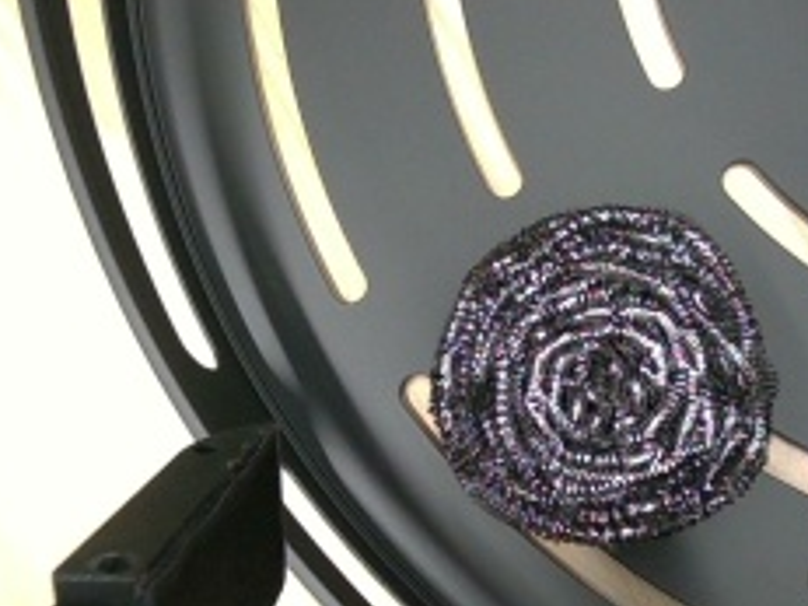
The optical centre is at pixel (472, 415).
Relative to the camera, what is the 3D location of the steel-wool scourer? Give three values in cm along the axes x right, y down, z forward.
(2.1, -0.7, 12.2)
